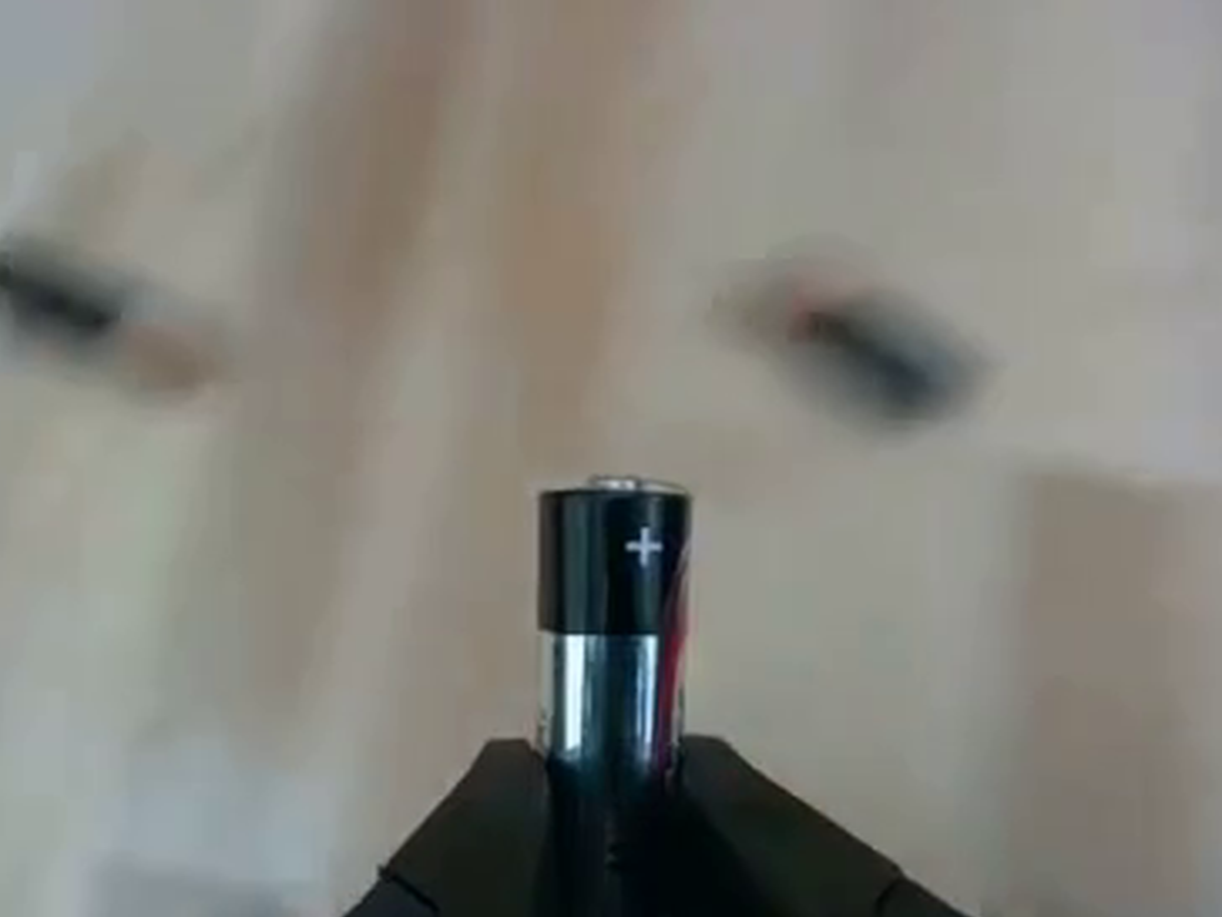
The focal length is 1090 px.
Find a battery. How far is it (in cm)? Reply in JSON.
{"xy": [605, 663], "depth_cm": 9.0}
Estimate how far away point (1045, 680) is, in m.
0.221
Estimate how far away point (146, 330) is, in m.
0.233
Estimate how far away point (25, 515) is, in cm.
22.2
